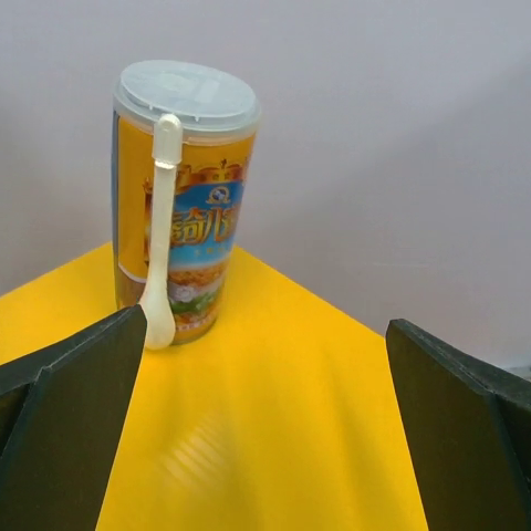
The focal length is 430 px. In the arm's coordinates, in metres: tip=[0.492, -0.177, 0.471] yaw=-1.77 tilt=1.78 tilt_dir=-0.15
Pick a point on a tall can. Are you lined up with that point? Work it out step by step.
Tall can: pixel (217, 107)
Going straight down, the gripper lands at: (220, 469)
Gap right in the picture ≈ -0.032 m
Gap up in the picture ≈ 0.077 m
Picture right, in the arm's axes = (cos(yaw), sin(yaw)) = (cos(-1.77), sin(-1.77)) = (-0.198, -0.980)
Picture up, in the arm's axes = (-sin(yaw), cos(yaw)) = (0.980, -0.198)
Move = gap right × picture right + gap up × picture up = -0.032 × (-0.198, -0.980) + 0.077 × (0.980, -0.198) = (0.082, 0.016) m
New position = tip + move = (0.492, -0.177) + (0.082, 0.016) = (0.574, -0.161) m
Length of the move = √(0.082² + 0.016²) = 0.084 m
Lined up (within 0.02 m)? 0.084 ≥ 0.02, so no
